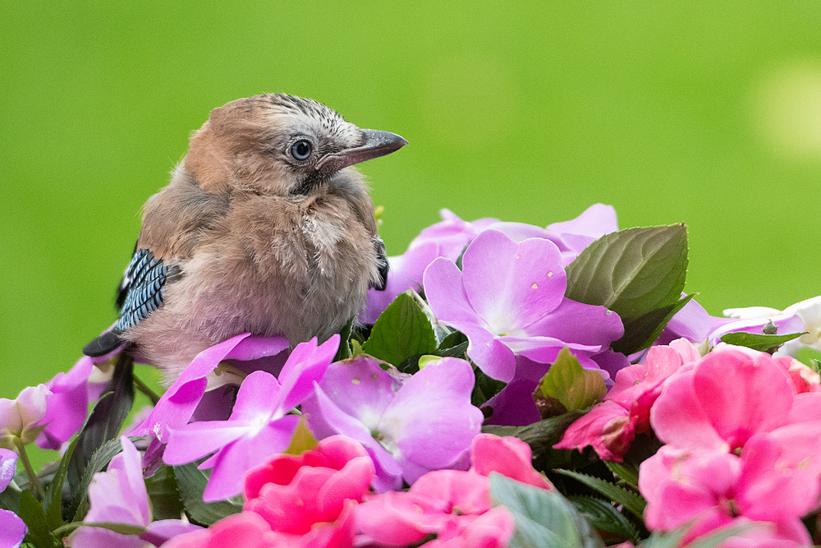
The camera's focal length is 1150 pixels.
Of the green leaf at (103, 420) and the point at (662, 297), nearest the camera position is the point at (662, 297).
Between the magenta flower at (515, 305) and the bird, the one that comes first in depth is the magenta flower.
From the viewpoint of this photo, the point at (178, 323) is 35.5cm away.
In this photo, of the point at (649, 264) and the point at (214, 237), the one closer to the camera is the point at (649, 264).
